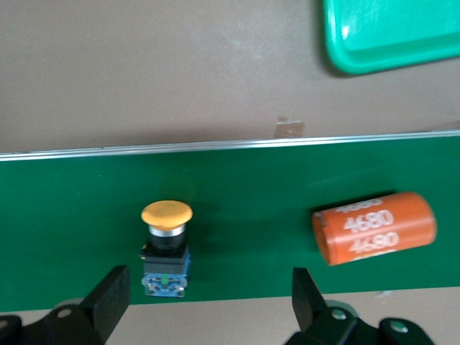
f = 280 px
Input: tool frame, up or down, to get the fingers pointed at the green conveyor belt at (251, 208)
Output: Up
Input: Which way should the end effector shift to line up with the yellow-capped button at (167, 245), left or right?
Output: Left
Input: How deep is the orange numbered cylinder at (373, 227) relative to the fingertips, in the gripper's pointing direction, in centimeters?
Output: About 6 cm
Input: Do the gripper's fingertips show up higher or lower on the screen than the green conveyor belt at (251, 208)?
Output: Lower
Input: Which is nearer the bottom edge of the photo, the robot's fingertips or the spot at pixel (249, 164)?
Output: The robot's fingertips
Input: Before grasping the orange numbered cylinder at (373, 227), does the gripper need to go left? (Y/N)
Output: N
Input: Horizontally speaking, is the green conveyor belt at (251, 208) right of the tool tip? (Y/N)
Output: Y
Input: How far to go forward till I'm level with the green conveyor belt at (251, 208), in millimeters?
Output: About 79 mm
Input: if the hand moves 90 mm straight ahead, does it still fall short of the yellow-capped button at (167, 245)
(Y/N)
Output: N
